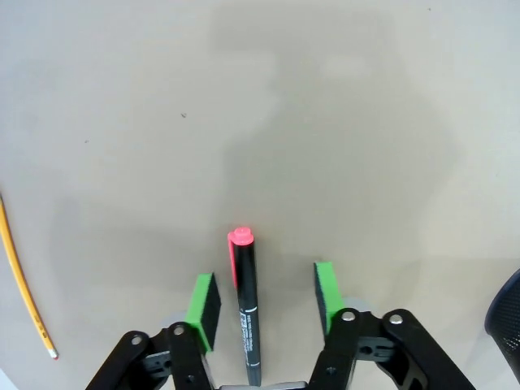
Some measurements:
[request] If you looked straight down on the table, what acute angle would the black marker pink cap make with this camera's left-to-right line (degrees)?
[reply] 73°
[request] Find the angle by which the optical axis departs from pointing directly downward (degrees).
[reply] 21°
